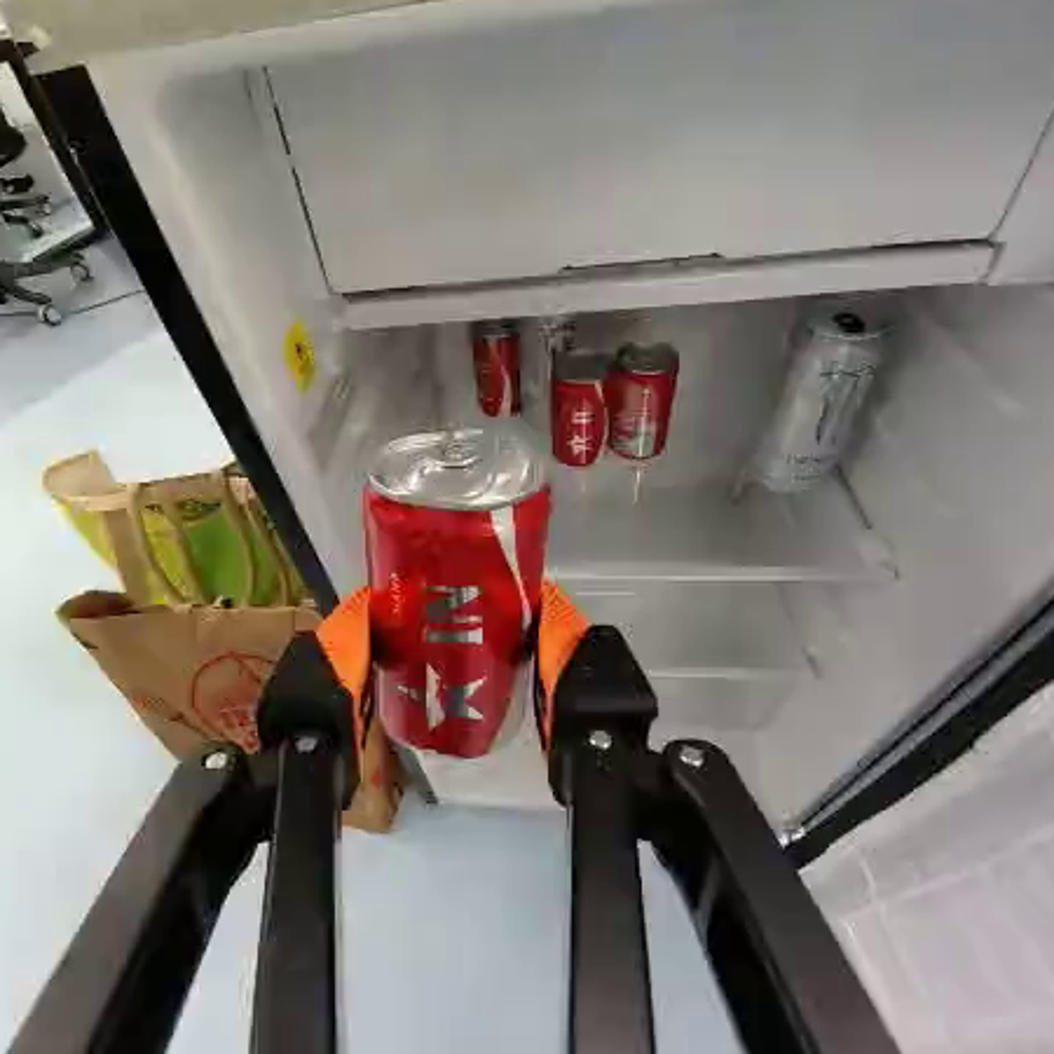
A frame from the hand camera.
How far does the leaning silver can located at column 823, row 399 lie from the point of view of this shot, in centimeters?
43.4 centimeters
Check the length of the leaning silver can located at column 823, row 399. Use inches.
6.1 inches
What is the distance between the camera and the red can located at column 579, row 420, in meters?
0.517 meters
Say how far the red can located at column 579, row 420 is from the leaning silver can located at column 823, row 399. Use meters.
0.190 meters
